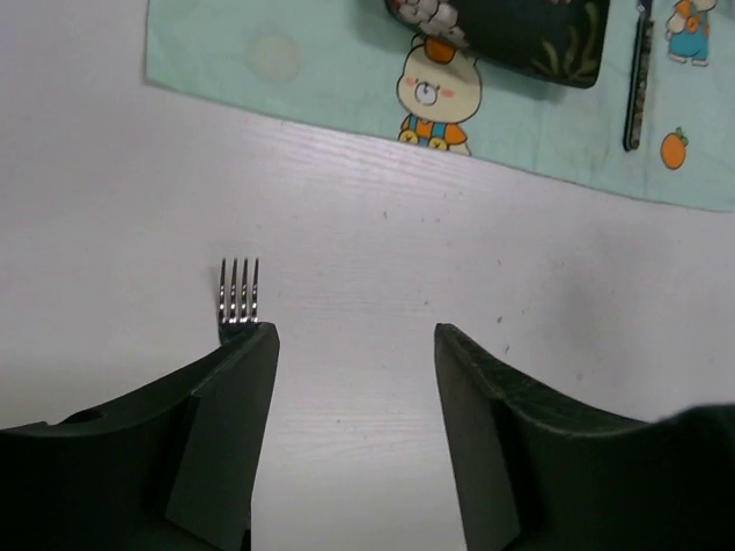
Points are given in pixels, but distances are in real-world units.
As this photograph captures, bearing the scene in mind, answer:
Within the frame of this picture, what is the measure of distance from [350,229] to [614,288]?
0.868ft

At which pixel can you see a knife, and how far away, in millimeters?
(636, 80), 401 millimeters

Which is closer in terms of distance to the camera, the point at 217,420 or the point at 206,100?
the point at 217,420

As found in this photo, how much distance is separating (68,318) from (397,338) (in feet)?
0.69

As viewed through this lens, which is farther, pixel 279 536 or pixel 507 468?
pixel 279 536

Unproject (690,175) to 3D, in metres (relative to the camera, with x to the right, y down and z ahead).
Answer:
(0.320, -0.099, 0.443)

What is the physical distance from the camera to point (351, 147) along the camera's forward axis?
1.022 ft

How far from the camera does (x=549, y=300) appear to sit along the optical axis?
0.39 meters

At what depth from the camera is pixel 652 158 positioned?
420 mm

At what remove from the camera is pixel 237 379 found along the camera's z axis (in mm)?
108

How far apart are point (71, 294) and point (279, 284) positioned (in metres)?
0.12

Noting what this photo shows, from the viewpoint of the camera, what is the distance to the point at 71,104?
249mm

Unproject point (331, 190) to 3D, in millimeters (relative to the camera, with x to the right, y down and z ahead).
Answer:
(-24, -58, 309)

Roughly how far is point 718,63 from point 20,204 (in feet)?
1.96

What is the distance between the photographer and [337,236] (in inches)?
12.30

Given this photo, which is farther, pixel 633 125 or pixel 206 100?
pixel 633 125

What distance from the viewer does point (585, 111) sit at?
386 millimetres

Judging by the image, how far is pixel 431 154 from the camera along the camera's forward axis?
0.34 m
